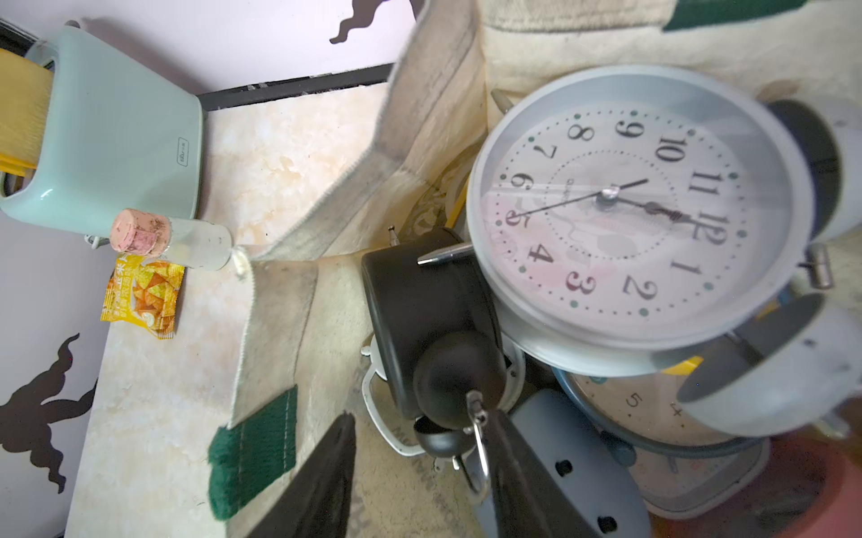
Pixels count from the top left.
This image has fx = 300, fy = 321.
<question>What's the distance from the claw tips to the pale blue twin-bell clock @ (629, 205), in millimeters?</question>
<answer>102</answer>
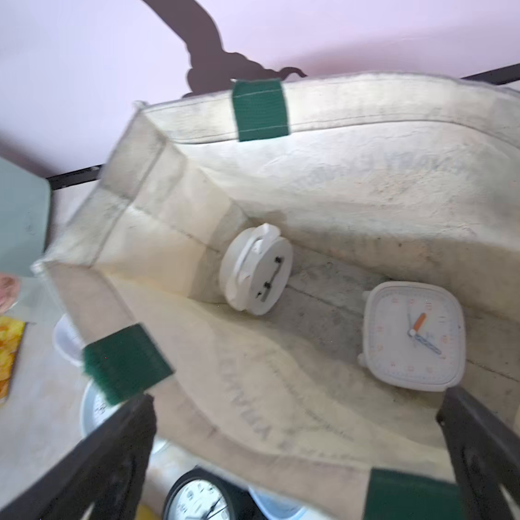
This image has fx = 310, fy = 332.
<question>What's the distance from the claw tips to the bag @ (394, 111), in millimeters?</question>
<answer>172</answer>
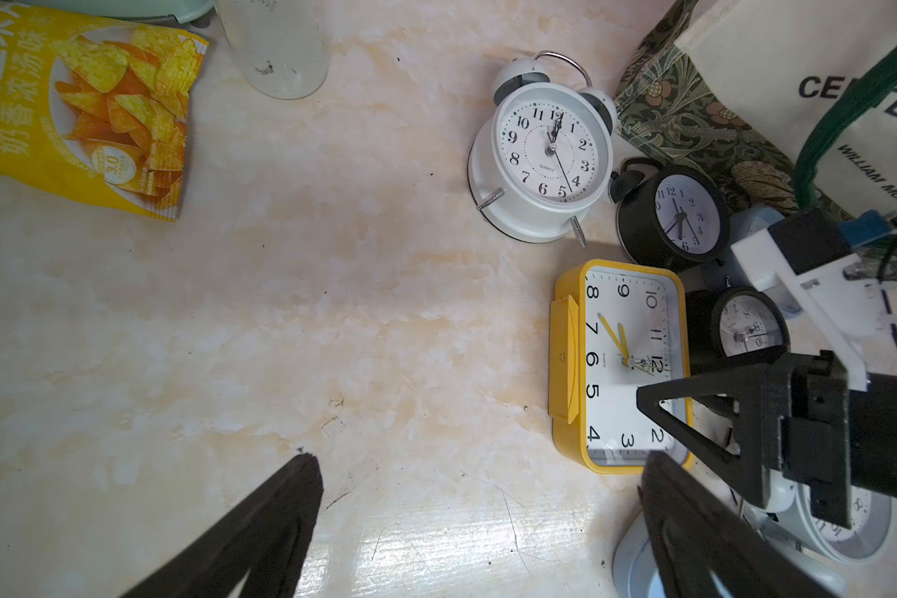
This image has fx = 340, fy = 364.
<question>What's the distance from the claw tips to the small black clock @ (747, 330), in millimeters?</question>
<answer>309</answer>
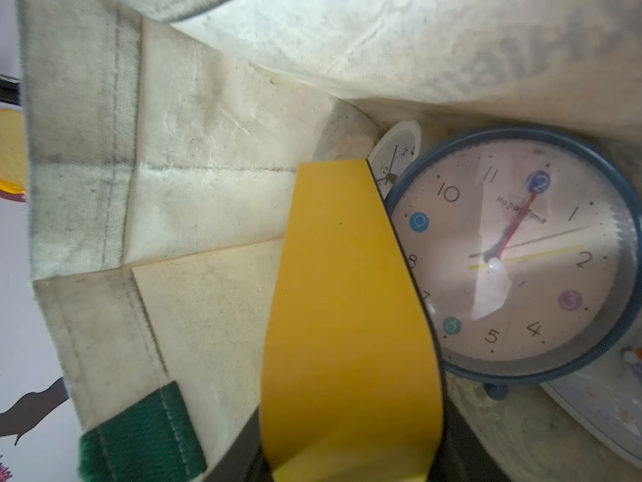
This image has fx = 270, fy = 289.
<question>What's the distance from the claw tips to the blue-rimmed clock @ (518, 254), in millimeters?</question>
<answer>95</answer>
